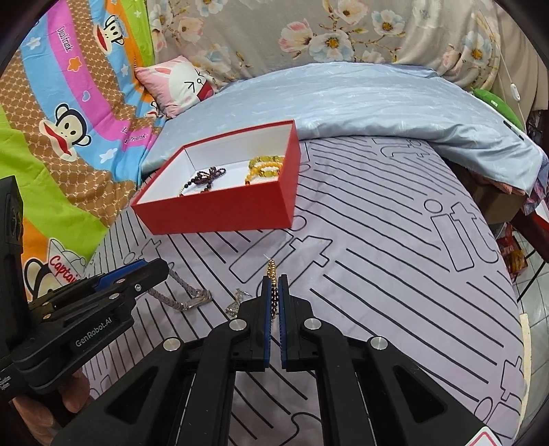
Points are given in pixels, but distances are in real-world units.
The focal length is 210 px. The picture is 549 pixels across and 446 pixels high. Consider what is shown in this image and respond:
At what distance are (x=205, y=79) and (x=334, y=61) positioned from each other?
68.4 centimetres

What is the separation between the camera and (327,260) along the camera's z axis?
205 millimetres

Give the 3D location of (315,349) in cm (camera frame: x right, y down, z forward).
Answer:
(1.5, 4.4, 6.9)

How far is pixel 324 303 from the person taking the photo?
6.96 inches

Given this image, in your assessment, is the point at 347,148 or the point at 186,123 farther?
the point at 186,123

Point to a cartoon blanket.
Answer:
(69, 120)

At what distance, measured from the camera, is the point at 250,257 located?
0.230 metres

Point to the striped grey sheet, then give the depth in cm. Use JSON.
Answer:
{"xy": [395, 274], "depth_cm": 17.3}

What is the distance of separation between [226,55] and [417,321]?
4.154 ft

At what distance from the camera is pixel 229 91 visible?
853 mm

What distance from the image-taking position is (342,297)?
0.576 ft

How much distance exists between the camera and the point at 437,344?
11.8 centimetres

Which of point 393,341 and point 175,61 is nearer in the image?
point 393,341

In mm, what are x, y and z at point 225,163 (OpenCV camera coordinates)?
(-98, -132, 395)

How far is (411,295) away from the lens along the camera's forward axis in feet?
0.509

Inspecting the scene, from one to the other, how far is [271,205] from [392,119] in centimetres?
31.9

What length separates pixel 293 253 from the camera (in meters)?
0.221

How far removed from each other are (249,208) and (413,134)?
0.347 m

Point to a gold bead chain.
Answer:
(272, 268)

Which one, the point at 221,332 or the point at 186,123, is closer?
the point at 221,332
